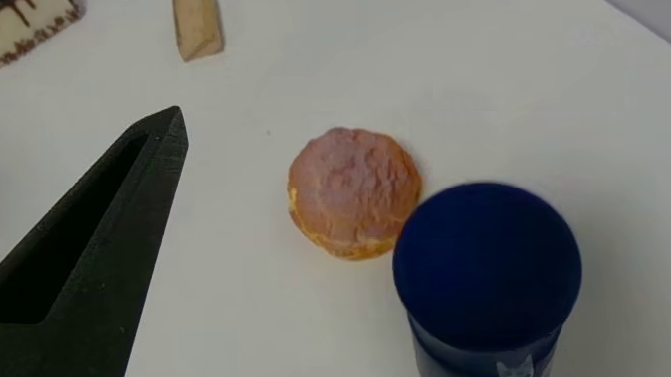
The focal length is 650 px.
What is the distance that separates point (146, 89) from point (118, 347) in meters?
0.419

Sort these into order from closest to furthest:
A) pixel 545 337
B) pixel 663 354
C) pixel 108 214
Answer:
pixel 108 214 < pixel 545 337 < pixel 663 354

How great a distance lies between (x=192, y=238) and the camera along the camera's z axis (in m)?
0.407

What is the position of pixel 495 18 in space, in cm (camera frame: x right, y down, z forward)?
(12.0, -12.7, 47.1)

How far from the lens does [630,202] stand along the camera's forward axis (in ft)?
1.226

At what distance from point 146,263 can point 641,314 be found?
12.06 inches

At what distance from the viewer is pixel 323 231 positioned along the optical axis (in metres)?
0.352

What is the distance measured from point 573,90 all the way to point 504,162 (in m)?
0.076

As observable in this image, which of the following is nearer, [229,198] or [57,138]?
[229,198]

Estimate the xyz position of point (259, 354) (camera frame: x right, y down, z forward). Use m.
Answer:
(-0.041, 0.090, 0.359)

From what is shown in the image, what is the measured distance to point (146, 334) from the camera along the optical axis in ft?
1.237

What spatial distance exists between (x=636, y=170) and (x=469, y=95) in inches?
4.63

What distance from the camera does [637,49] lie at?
1.423 ft

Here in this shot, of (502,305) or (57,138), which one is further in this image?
(57,138)

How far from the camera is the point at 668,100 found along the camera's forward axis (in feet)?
1.338

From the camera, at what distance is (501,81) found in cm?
43.8

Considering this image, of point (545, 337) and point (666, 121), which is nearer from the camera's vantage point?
point (545, 337)

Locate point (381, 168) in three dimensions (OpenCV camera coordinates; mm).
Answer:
(26, -11, 354)

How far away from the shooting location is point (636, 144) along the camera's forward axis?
39.4 centimetres

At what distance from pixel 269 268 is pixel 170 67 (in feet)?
0.639

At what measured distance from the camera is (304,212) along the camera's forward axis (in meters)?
0.352

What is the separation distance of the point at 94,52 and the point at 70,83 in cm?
3.3

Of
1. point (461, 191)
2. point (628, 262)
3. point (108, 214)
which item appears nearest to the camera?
point (108, 214)
